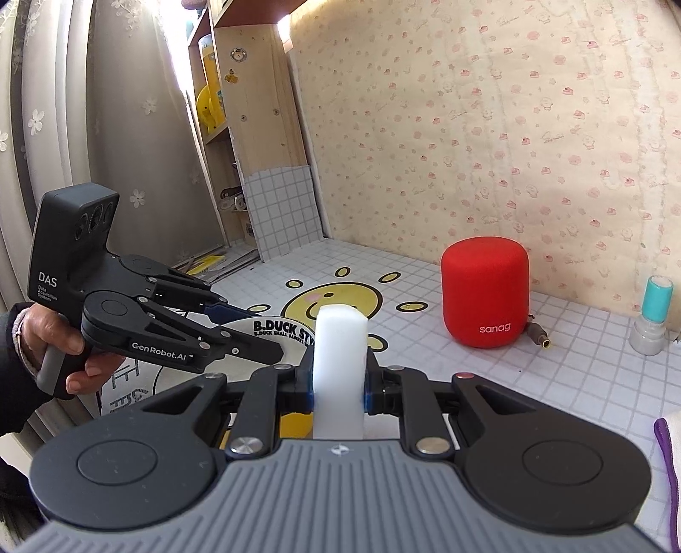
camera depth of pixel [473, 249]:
0.251 m
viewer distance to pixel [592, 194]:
0.216 m
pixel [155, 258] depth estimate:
0.616 m
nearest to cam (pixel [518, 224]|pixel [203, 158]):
pixel [518, 224]
